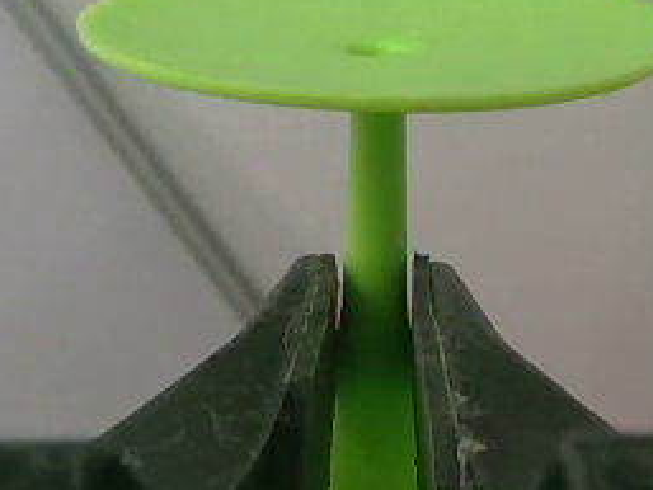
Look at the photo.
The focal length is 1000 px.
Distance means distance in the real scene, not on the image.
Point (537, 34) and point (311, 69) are 3.0 centimeters apart.
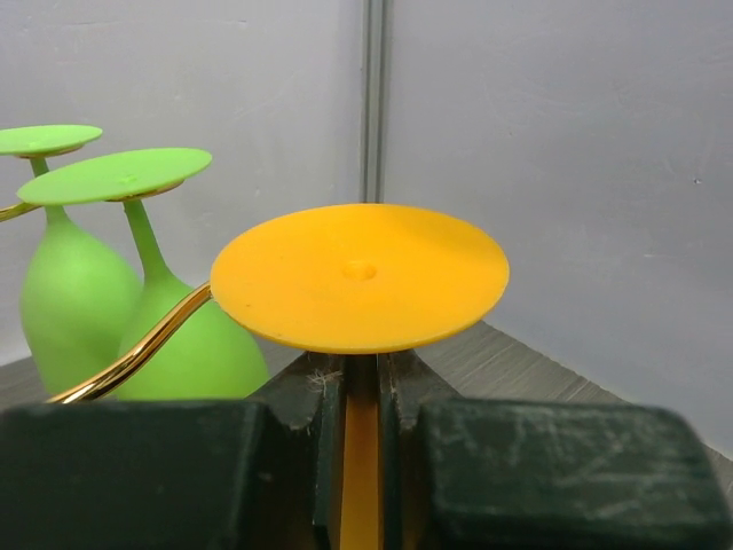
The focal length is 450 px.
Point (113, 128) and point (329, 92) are 29.0 centimeters apart.
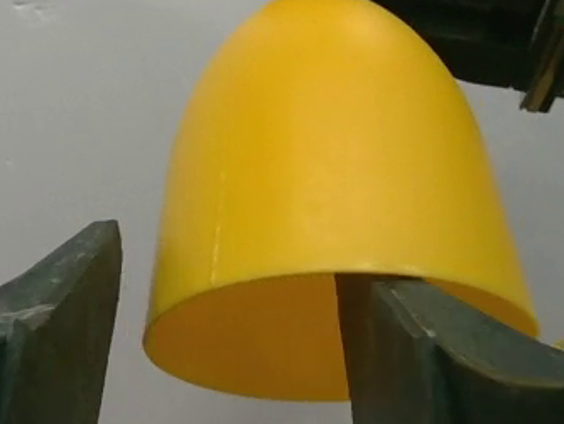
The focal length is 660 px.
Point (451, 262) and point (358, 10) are 6.9 centimeters apart.
